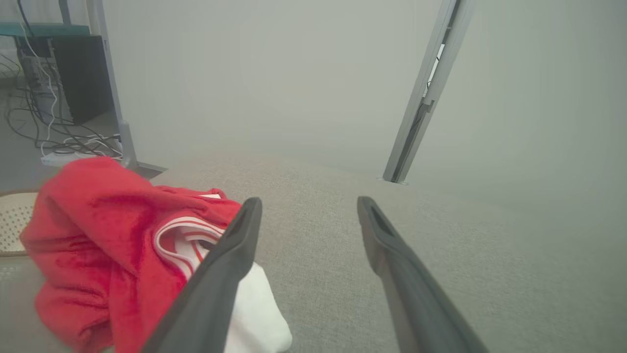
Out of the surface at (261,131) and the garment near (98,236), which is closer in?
the garment near (98,236)
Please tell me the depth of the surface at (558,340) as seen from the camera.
21.7 cm
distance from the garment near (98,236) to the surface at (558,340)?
41.2 cm
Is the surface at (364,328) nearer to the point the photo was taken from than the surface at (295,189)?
yes
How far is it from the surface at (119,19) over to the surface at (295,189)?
81.3 cm
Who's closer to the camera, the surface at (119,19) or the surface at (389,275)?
the surface at (389,275)
